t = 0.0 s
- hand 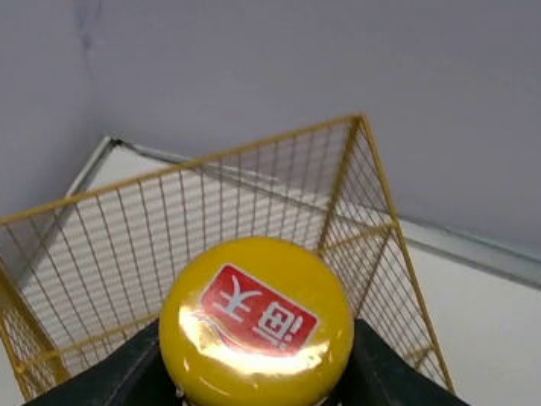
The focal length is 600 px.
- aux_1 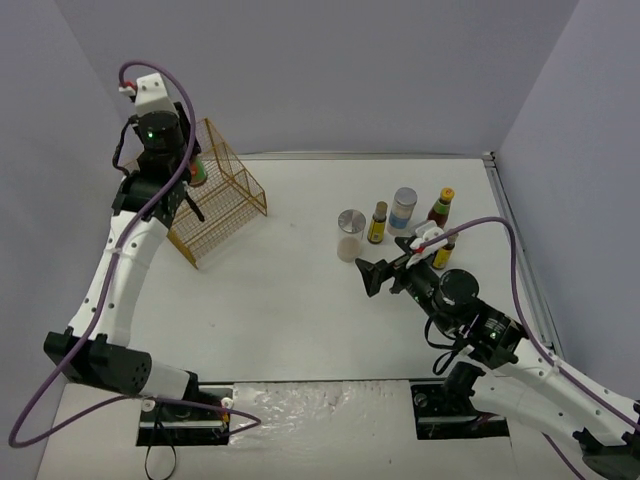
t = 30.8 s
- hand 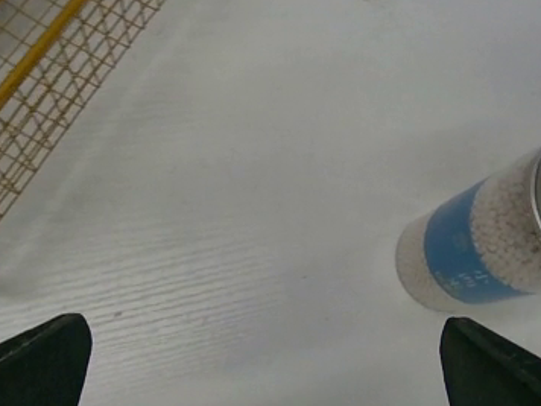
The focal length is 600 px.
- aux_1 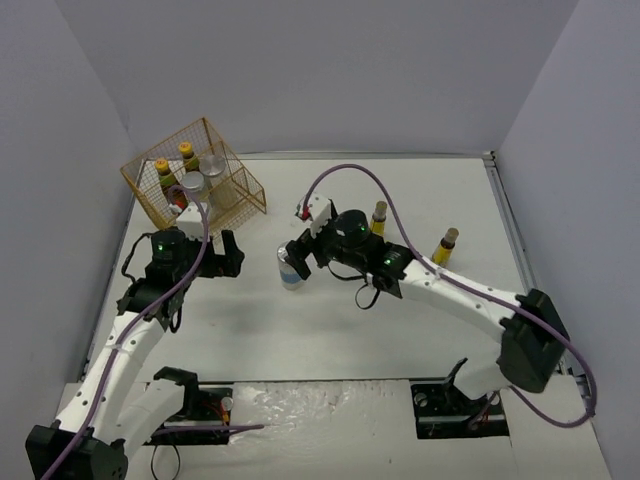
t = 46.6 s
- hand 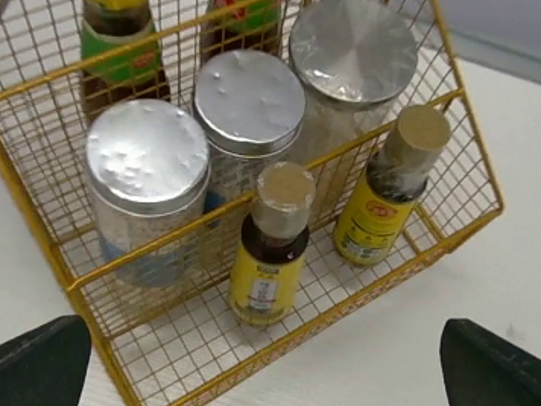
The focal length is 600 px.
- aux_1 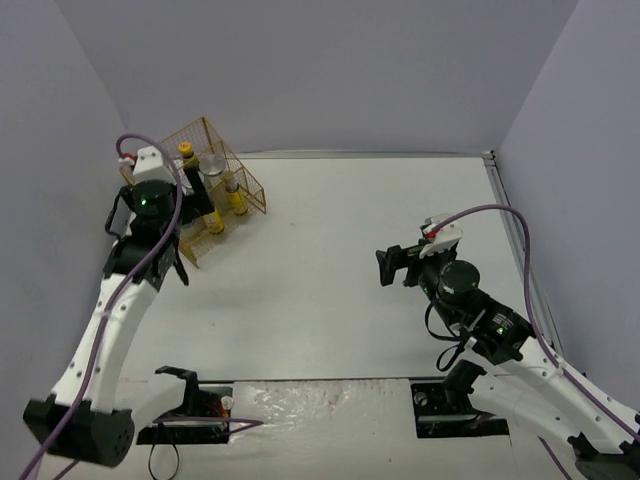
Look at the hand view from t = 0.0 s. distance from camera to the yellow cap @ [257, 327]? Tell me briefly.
0.109 m.
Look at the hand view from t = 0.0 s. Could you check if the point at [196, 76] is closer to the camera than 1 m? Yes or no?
Yes.
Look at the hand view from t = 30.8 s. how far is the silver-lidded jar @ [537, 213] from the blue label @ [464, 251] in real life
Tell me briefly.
Straight line: 0.055 m.
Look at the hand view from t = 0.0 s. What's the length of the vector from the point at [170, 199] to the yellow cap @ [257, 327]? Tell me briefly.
Just about 0.564 m.
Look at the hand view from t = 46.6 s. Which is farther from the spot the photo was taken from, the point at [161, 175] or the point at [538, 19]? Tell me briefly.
It's the point at [538, 19].
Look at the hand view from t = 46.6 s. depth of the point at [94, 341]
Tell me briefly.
Around 0.344 m.
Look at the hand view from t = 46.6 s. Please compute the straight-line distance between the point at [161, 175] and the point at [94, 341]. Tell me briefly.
It's about 0.127 m.
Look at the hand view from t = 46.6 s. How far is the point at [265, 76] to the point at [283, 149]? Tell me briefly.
Around 0.038 m, point to point.
